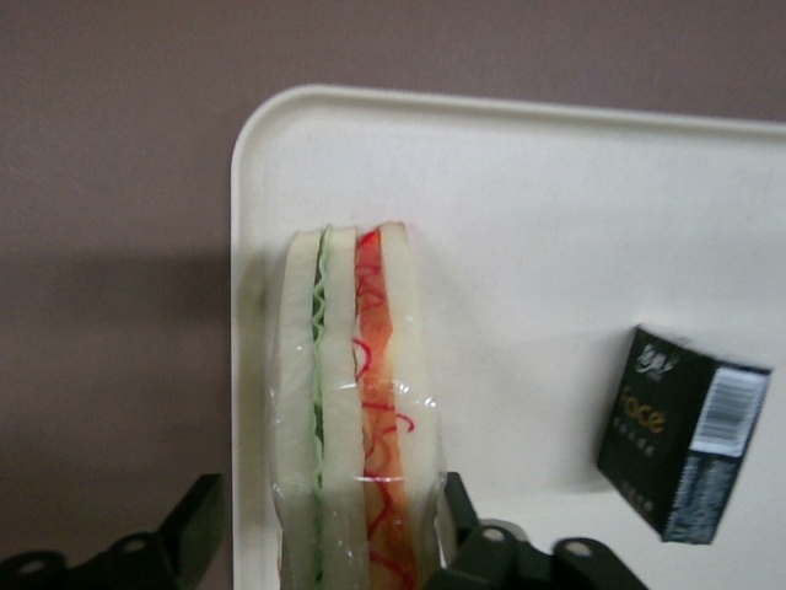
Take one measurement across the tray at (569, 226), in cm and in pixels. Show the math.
Physical size ≈ 19.4 cm
Edge pixels: (509, 102), (509, 519)
Apparent size = 519 − 102 = 417 px
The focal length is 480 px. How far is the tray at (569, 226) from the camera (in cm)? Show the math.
Depth = focal length × physical size ÷ apparent size = 480 × 19.4 ÷ 417 = 22.3 cm
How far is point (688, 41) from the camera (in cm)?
20.1
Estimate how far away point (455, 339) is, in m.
0.216
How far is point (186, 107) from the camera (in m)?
0.194
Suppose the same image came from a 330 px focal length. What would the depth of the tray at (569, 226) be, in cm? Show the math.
Depth = focal length × physical size ÷ apparent size = 330 × 19.4 ÷ 417 = 15.4 cm
